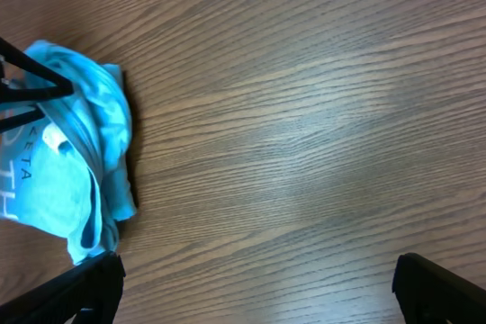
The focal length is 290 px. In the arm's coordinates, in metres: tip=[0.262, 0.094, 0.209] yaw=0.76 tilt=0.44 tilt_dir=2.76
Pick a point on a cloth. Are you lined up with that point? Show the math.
Cloth: pixel (61, 184)
Spot straight below the gripper: (299, 187)
Error right in the image: about -0.248 m
Error up in the image: about 0.003 m
Image right, in the arm's axes = (cos(yaw), sin(yaw)) = (cos(0.76), sin(0.76)) = (0.725, 0.689)
Image up, in the arm's axes = (-sin(yaw), cos(yaw)) = (-0.689, 0.725)
Move = error right * image right + error up * image up = -0.248 * (0.725, 0.689) + 0.003 * (-0.689, 0.725) = (-0.182, -0.169) m
New position = tip + move = (0.262, 0.094) + (-0.182, -0.169) = (0.080, -0.075) m
Distance to move = sqrt((-0.182)^2 + (-0.169)^2) = 0.248 m
Lined up (within 0.02 m)? 0.248 >= 0.02, so no
